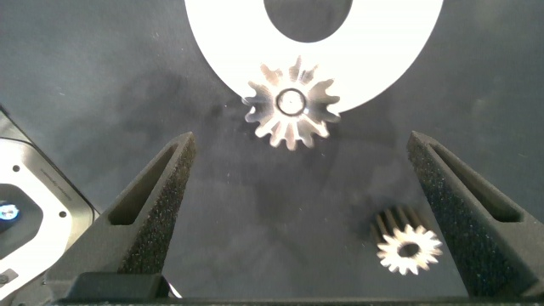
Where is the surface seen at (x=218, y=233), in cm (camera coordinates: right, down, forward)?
(-4.7, 6.5, 22.5)

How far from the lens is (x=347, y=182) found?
19.8 cm

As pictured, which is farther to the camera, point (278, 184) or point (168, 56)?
point (278, 184)

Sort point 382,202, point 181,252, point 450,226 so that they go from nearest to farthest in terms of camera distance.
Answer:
point 450,226 → point 382,202 → point 181,252

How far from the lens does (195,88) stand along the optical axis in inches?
7.12

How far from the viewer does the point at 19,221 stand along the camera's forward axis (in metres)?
0.28

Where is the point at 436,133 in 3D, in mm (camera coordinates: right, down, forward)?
(105, -13, 179)

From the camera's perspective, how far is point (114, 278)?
0.06 m

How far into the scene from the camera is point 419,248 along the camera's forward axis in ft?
0.61

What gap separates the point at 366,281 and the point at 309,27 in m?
0.20

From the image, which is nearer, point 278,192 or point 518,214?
point 518,214

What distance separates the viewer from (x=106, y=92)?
7.38 inches

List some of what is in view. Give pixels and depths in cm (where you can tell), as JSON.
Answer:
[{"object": "larger gear", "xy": [291, 101], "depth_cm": 13.0}, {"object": "white ring plate", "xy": [220, 38]}, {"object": "loose smaller gear", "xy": [409, 246], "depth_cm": 18.9}]

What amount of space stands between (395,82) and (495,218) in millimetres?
107

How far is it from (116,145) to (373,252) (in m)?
0.21

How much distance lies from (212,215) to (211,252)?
0.04 metres

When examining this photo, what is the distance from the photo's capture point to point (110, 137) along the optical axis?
20.0cm

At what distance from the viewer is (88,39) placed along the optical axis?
0.17m
